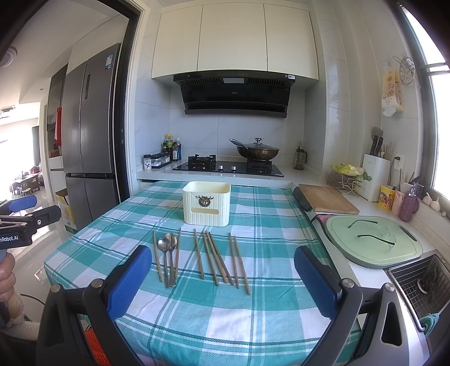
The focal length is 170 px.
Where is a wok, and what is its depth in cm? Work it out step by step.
Location: (256, 150)
Opposite edges: (236, 147), (278, 150)
Size in pixels = √((278 − 236)² + (150 − 147)²) = 42 px
True size ≈ 30.0 cm
Depth = focal length × true size / size in pixels = 170 × 30.0 / 42 = 121.4 cm
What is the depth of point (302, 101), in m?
1.278
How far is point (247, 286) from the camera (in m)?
0.345
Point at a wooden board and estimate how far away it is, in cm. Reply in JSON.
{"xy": [322, 198], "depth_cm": 65.1}
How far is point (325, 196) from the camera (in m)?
0.683
